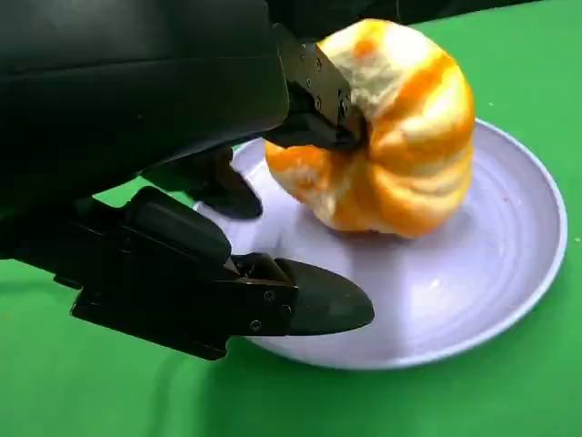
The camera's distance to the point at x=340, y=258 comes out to 0.200 metres.
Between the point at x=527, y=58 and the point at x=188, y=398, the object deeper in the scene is the point at x=527, y=58.
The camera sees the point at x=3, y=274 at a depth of 0.249 metres.
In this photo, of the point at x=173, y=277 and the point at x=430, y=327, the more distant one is the point at x=430, y=327.
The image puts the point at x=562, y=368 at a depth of 0.143 metres.
